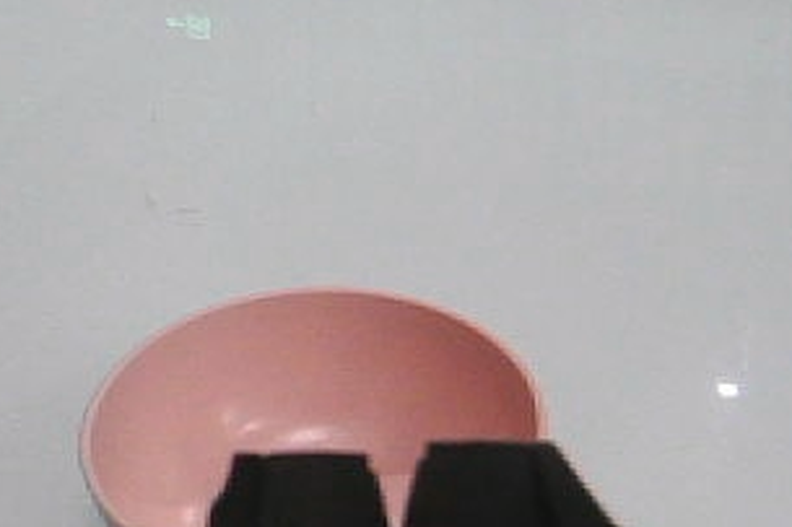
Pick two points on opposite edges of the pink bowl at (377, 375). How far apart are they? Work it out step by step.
Physical size ~ 13.6 cm
Edge pixels: (89, 477), (518, 362)
Size in pixels = sqrt((518 - 89)**2 + (477 - 362)**2) = 444 px
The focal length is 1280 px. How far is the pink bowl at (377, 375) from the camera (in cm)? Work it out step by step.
Depth = focal length * physical size / size in pixels = 1280 * 13.6 / 444 = 39.2 cm
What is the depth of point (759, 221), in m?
0.59
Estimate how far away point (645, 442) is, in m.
0.45
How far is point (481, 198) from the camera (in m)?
0.61
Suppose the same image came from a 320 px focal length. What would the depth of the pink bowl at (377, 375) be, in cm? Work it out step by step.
Depth = focal length * physical size / size in pixels = 320 * 13.6 / 444 = 9.8 cm
